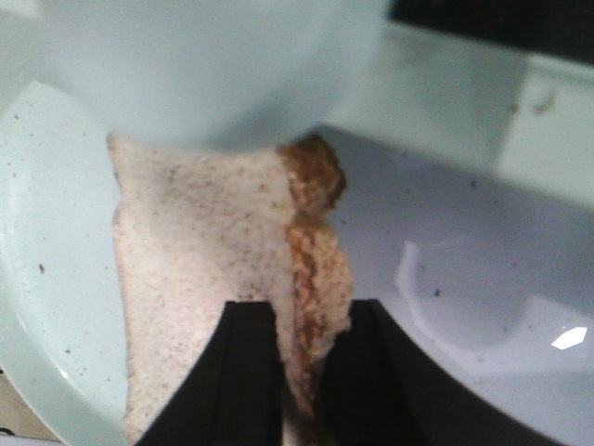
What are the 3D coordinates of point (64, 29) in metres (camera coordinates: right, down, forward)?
(-0.049, -0.039, 0.098)

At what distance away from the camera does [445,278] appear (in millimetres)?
131

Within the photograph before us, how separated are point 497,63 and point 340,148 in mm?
77

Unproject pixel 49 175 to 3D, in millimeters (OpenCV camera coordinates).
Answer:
(-104, -16, 197)

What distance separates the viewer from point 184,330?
0.15 meters

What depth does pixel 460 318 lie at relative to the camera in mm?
132

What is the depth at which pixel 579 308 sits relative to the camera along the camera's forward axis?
0.12m

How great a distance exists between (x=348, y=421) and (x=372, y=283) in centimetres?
6.0

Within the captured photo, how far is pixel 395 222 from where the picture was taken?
0.440ft

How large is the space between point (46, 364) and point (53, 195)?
8.8cm

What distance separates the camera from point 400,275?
0.14 m

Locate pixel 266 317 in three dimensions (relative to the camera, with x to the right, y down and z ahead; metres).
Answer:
(-0.006, 0.024, 0.105)

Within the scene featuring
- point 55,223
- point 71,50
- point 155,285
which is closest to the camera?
point 71,50

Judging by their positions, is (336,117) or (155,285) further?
(155,285)

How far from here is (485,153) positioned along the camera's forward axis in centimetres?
6.5

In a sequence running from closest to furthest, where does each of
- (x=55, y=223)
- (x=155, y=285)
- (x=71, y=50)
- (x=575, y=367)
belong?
(x=71, y=50) < (x=575, y=367) < (x=155, y=285) < (x=55, y=223)

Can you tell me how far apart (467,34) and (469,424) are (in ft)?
0.19

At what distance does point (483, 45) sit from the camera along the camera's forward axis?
0.200ft

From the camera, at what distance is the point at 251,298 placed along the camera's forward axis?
0.13 m

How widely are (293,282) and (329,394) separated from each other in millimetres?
24

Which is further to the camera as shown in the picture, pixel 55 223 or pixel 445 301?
pixel 55 223

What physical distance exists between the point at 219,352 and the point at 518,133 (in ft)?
0.23

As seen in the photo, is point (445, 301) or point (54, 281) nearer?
point (445, 301)
